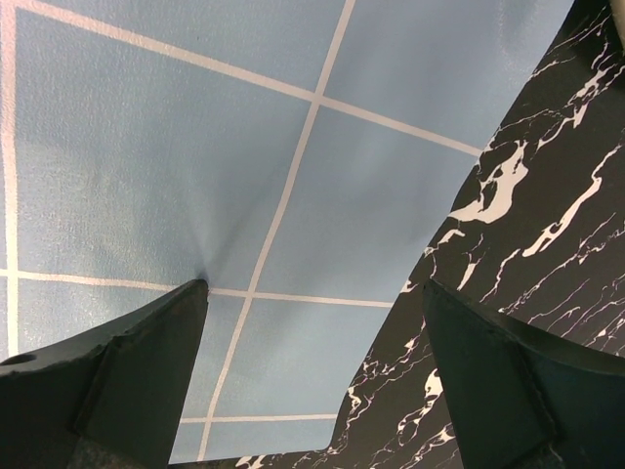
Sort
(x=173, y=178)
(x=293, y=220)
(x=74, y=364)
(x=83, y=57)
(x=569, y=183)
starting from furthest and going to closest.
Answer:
(x=569, y=183) > (x=293, y=220) > (x=173, y=178) > (x=83, y=57) > (x=74, y=364)

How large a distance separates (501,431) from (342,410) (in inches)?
6.30

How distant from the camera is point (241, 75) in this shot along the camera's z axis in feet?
0.377

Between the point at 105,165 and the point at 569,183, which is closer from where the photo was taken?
the point at 105,165

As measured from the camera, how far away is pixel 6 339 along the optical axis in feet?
0.455

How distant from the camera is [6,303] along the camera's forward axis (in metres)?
0.131

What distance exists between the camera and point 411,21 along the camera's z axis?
121 mm

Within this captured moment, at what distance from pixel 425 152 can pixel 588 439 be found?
110mm

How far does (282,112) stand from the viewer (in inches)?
4.91

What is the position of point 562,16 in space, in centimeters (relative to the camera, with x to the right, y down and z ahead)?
(8.9, -8.0, 13.6)

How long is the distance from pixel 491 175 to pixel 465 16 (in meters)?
0.068

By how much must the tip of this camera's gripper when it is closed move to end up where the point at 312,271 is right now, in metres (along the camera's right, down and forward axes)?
(0.000, -0.005, 0.016)

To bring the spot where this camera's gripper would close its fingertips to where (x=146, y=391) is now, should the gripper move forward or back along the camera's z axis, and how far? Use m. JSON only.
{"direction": "back", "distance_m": 0.050}

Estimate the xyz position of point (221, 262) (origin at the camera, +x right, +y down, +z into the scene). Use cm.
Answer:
(-3.7, 0.9, 14.9)

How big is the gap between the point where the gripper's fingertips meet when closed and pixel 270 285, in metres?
0.022

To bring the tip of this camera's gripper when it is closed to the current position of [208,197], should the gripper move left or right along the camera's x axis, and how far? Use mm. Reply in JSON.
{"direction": "left", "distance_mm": 36}

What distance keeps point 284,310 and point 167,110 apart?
0.096m

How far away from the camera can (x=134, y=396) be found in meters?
0.092

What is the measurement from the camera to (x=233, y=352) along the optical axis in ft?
0.581

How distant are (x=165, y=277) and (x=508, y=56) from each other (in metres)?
0.151

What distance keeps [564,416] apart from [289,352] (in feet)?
0.454

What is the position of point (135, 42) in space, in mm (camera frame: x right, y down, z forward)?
(-49, -53, 102)

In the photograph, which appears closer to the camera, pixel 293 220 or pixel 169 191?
pixel 169 191

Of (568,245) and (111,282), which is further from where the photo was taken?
(568,245)

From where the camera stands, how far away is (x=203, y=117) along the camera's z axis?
4.65 inches

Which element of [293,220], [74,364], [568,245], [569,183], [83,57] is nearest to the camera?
[74,364]

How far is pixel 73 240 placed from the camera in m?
0.126
